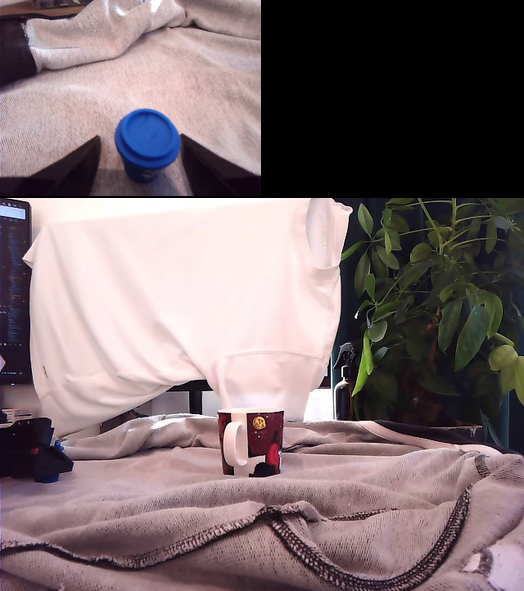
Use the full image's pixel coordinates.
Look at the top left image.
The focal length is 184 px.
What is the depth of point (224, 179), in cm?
7.6
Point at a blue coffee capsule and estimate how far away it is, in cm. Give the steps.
Location: (147, 139)
Edge pixels: (123, 118), (165, 167)
Apparent size = √((165 − 123)² + (167 − 118)²) = 65 px
Real size ≈ 3.2 cm
Depth = focal length × real size ÷ apparent size = 184 × 3.2 ÷ 65 = 9.1 cm
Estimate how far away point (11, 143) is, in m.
0.130
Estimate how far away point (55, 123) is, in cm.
14.4
